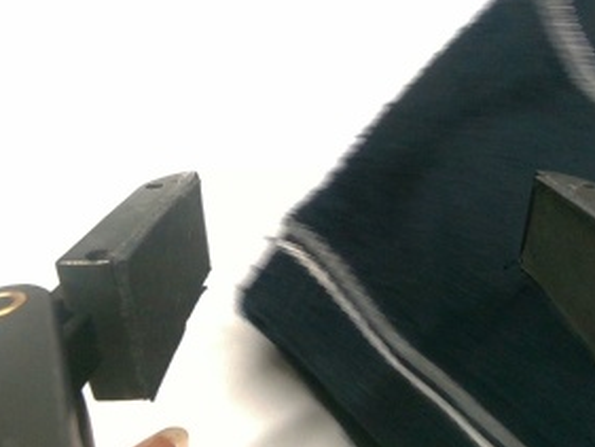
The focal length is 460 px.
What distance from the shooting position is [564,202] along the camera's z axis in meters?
0.090

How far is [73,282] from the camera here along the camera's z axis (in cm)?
7.5

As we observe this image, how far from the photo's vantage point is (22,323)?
0.069 m

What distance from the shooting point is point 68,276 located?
75 mm

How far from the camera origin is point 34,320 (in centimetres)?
7.0

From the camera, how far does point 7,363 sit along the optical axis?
62mm

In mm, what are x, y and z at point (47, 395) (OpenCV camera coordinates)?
(-29, 20, 57)

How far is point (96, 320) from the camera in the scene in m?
0.077

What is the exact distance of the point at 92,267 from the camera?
0.074 metres

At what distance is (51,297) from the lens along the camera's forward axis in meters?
0.075

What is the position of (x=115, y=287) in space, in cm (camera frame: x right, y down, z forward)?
(-2.8, 1.0, 7.5)

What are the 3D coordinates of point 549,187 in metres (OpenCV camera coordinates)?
(0.055, -0.008, 0.095)
